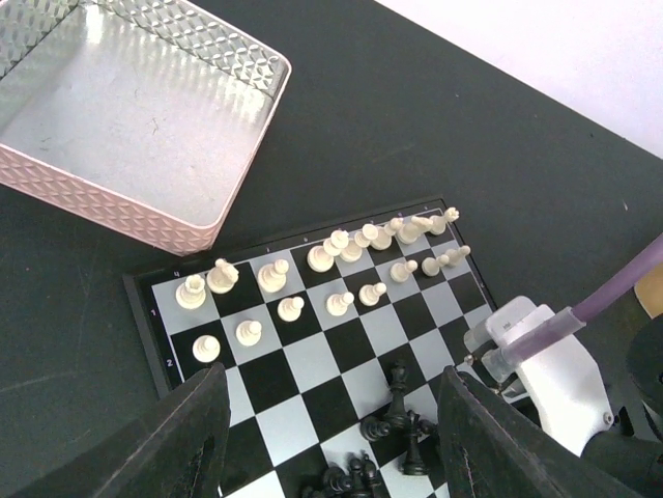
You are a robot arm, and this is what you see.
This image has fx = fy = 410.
| pixel (620, 248) depth | 50.5 centimetres |
| Euclidean pixel (202, 19)–pixel (620, 248) | 53.1 centimetres |
| spatial distance pixel (433, 365) to pixel (531, 338) | 12.6 centimetres |
| more remote of pixel (433, 365) and pixel (332, 483) | pixel (433, 365) |
| nearer the camera, pixel (55, 280) or pixel (531, 338) | pixel (531, 338) |
| real distance pixel (69, 154) to pixel (332, 483) | 27.3 centimetres |
| pixel (202, 19) depth | 31.3 centimetres |
| depth of pixel (69, 154) | 27.3 centimetres |
